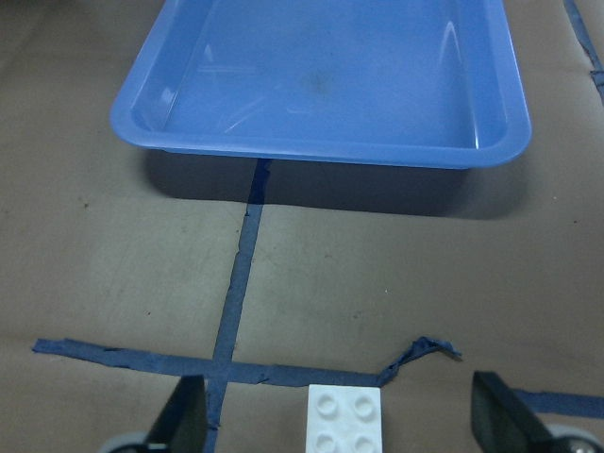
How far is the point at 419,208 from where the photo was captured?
271 mm

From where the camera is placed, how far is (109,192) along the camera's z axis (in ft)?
0.95

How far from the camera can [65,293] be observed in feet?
0.82

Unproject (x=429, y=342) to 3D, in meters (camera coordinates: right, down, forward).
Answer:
(0.063, 0.061, 0.224)

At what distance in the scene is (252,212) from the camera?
10.82 inches

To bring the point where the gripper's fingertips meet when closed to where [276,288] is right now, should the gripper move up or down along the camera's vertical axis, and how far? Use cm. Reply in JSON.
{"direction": "up", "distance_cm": 2.4}

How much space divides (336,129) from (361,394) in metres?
0.18

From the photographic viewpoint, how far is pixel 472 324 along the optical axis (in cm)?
22.9

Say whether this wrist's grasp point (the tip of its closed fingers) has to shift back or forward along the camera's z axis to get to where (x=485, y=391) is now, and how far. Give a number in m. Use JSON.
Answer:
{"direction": "back", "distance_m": 0.025}

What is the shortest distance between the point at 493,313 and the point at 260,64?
255 millimetres

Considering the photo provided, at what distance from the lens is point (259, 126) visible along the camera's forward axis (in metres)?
0.32

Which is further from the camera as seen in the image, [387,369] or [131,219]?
[131,219]

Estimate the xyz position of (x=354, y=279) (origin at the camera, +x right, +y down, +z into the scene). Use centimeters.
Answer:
(2.6, 3.2, 24.7)

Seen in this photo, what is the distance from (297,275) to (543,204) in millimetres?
157

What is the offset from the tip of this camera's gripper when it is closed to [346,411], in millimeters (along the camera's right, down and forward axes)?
(6, 22, 31)

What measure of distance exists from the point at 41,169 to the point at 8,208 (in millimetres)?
35

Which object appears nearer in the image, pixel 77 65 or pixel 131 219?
pixel 131 219

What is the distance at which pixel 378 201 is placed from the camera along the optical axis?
0.903ft

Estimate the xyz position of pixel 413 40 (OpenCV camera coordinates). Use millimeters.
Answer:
(88, -152, 362)

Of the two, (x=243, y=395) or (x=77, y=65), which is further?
(x=77, y=65)

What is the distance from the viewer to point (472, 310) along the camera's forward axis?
233 millimetres

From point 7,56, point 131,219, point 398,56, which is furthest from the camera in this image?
point 7,56

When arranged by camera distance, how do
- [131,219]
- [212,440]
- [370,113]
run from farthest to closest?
[370,113]
[131,219]
[212,440]

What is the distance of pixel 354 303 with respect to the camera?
0.783 feet

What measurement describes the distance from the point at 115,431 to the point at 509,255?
0.23 meters

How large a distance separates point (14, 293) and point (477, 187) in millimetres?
286

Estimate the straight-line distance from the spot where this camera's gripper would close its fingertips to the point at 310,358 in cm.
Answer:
6.5
